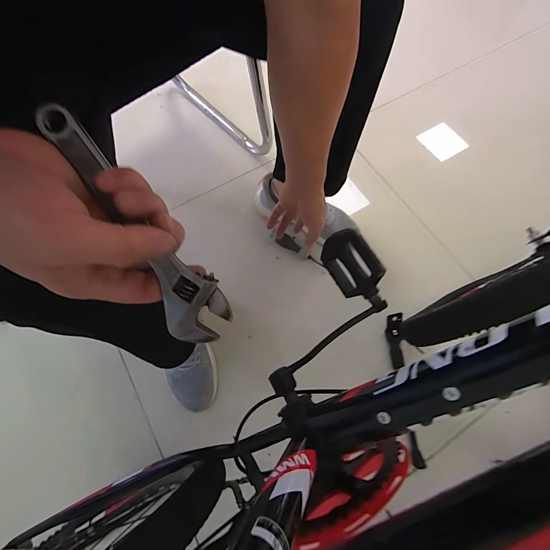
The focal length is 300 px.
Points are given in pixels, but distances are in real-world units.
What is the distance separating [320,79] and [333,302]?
0.57m

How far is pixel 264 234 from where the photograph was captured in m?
0.77

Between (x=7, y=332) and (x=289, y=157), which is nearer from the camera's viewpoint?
(x=289, y=157)

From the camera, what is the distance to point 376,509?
25.4 centimetres

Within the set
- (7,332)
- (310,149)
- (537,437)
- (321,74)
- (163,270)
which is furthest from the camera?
(7,332)

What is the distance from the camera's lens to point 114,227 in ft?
0.58

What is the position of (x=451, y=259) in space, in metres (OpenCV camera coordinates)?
(0.452, -0.039, 0.748)

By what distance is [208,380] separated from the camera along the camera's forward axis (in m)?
0.62

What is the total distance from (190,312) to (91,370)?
936 mm

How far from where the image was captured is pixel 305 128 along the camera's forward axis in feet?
1.23

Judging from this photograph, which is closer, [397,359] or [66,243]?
[66,243]

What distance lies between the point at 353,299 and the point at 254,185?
1.552 feet

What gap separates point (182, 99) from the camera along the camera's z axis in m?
0.93

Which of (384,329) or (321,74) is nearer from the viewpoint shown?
(321,74)

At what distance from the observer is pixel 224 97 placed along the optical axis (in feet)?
3.24

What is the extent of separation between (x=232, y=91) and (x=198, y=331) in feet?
3.27

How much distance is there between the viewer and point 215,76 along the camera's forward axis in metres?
0.96

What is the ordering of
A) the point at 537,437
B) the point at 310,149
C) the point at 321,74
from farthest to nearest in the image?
the point at 537,437
the point at 310,149
the point at 321,74

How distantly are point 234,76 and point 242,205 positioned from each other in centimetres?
43.3

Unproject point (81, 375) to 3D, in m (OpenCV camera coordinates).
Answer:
(-0.587, 0.305, 0.939)

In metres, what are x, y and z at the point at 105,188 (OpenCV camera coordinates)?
(-0.110, -0.056, 0.195)

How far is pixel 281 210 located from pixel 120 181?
0.40 metres

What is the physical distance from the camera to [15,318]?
0.27 metres
